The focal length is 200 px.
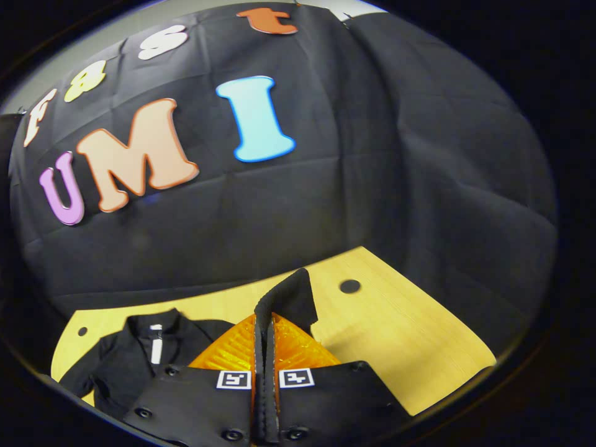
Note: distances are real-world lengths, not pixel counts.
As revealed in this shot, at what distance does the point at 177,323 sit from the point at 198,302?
0.10m

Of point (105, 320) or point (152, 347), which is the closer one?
point (152, 347)

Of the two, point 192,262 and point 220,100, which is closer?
point 220,100

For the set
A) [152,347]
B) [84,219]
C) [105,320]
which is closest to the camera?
[152,347]

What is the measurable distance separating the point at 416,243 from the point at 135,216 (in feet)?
3.35

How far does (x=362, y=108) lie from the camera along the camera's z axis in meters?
0.56

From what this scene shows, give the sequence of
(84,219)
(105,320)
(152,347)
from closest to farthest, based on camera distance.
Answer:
(152,347)
(105,320)
(84,219)

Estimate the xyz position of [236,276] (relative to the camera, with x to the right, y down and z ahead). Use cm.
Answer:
(-18.6, 18.6, 59.5)

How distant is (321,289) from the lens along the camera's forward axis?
442 millimetres

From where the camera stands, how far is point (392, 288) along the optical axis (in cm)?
40.6

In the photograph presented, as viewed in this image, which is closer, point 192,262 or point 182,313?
point 182,313

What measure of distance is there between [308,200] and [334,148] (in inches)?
7.66

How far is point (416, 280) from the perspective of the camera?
789 millimetres

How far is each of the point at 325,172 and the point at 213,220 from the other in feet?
1.15

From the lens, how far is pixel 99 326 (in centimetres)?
29.1

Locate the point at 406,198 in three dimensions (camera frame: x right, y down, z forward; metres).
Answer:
(0.434, -0.120, 0.723)

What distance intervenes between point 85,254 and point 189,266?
453 mm

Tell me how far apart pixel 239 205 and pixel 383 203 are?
18.56 inches

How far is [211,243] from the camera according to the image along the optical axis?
54.6 cm

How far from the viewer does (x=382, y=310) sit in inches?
13.78

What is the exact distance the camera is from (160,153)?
0.43 m

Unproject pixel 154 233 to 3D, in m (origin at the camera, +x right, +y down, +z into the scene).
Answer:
(-0.415, 0.025, 0.494)

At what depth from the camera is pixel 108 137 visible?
357 mm
